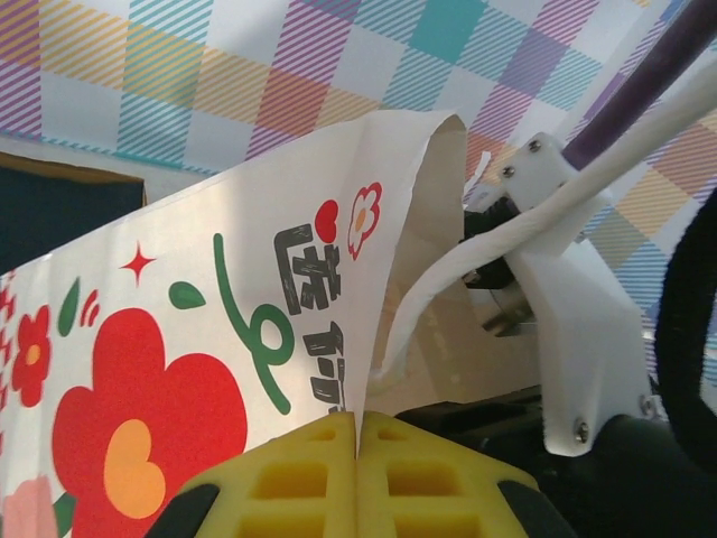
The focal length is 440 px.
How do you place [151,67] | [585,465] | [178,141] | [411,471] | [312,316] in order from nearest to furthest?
1. [411,471]
2. [585,465]
3. [312,316]
4. [151,67]
5. [178,141]

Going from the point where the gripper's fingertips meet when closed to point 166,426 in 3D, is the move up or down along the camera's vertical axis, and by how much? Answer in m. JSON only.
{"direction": "down", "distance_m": 0.026}

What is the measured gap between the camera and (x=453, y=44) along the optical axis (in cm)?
64.3

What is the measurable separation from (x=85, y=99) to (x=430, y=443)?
25.65 inches

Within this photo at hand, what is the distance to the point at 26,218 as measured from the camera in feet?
1.320

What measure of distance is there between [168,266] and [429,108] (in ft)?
2.036

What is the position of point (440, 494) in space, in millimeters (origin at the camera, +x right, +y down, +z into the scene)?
(14, 36, 69)

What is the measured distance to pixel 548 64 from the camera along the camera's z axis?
710 mm

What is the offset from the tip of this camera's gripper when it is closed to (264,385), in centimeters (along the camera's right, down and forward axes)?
(-3.0, 0.4, 5.6)

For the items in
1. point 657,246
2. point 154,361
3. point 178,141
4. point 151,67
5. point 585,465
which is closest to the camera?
point 585,465

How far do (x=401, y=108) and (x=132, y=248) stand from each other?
58.6 cm

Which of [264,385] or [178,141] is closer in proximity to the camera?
[264,385]

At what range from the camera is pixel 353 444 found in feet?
0.245

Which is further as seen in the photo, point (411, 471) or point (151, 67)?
point (151, 67)

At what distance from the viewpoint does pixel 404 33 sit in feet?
2.008

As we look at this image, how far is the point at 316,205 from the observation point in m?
0.136

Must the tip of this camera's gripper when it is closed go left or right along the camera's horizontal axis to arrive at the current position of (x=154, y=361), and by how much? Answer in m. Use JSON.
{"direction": "left", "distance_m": 0.081}

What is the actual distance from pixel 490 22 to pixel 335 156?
634 mm

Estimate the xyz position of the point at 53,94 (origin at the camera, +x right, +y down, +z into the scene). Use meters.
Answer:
(-0.376, -0.221, 0.547)

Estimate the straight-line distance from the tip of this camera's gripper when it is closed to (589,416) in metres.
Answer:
0.062

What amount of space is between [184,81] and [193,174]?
0.418 ft

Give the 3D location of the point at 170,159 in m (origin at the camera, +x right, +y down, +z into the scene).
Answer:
(-0.267, -0.163, 0.646)

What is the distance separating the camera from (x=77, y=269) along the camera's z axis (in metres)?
0.208

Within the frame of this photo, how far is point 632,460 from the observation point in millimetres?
96

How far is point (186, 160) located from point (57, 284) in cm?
48.2

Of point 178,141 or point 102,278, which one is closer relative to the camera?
point 102,278

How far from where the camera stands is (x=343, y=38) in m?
0.595
